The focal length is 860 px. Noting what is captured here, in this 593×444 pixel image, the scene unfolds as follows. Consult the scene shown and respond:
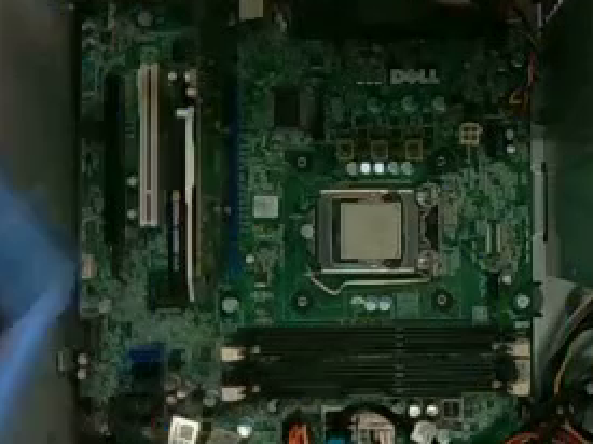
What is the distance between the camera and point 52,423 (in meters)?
0.448

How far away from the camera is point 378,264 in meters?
0.452

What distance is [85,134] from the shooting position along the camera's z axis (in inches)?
18.69

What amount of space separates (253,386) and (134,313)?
0.245 feet

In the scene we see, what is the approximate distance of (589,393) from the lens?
1.446ft

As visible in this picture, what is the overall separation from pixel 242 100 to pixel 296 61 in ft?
0.117

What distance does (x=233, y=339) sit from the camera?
18.20 inches

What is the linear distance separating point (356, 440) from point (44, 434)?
15.3 centimetres

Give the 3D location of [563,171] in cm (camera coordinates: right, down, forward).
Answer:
(13.1, -2.5, 40.4)

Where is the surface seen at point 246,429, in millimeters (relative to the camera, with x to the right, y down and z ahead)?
(-24, 107, 452)

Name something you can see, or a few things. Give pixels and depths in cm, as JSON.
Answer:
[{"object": "green board", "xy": [363, 171], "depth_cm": 45.2}]

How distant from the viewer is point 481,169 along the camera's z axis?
0.451 metres

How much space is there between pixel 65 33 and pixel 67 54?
1.1 cm

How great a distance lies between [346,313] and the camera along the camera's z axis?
0.459m

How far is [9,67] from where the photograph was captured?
1.325 ft

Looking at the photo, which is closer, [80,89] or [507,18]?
[507,18]

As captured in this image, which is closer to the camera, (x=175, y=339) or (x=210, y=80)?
(x=210, y=80)

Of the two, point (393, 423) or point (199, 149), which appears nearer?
point (199, 149)
